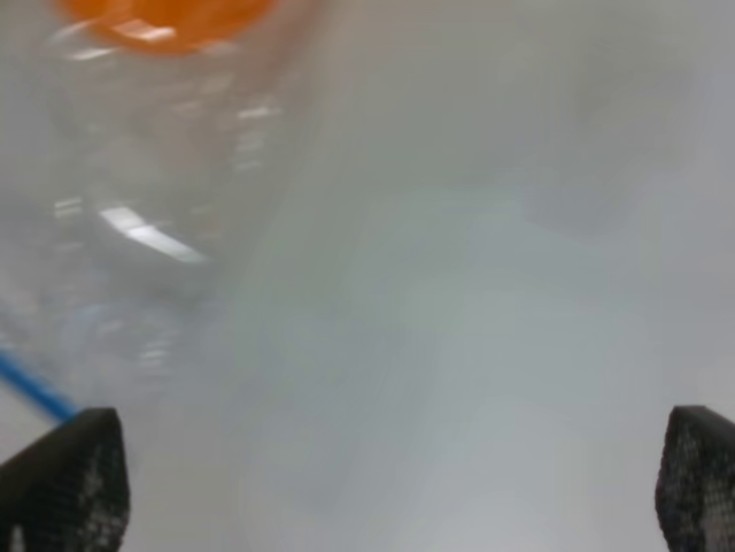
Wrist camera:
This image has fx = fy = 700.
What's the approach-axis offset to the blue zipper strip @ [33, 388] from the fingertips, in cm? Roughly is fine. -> 16cm
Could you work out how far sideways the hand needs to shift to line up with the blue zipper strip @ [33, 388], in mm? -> left by 141mm
